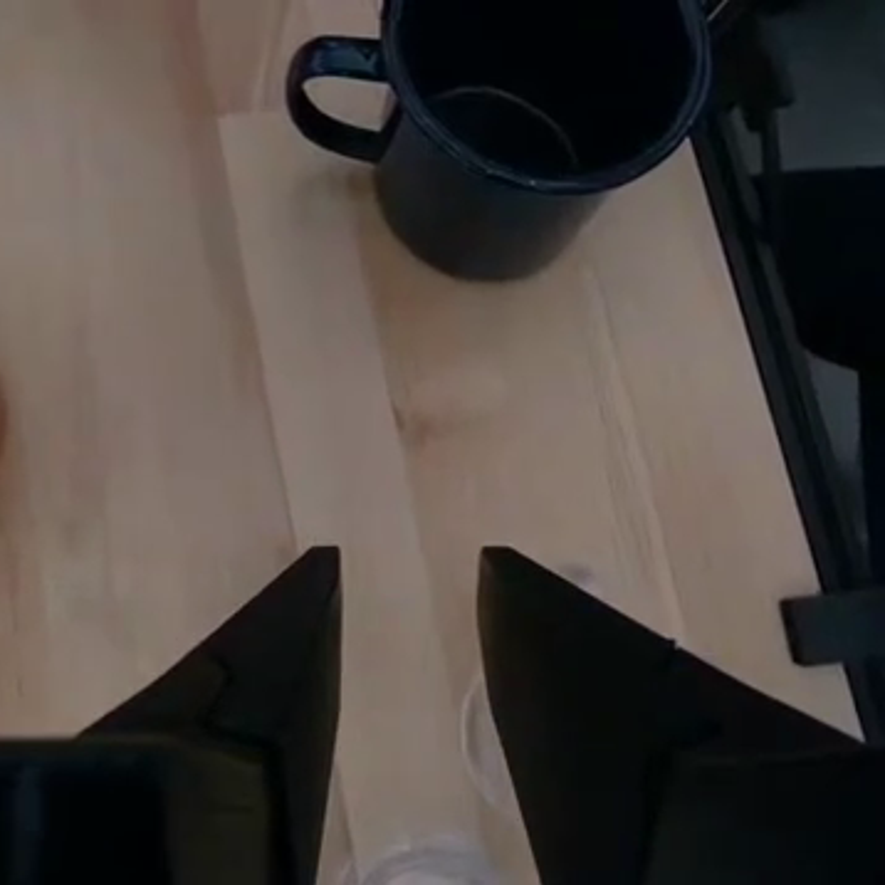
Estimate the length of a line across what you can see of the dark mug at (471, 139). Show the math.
Physical size ≈ 13.2 cm
Edge pixels: (310, 139), (681, 139)
Size in the image = 681 − 310 = 371 px
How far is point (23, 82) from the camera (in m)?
0.32
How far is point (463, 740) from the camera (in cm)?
28.9
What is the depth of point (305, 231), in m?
0.32
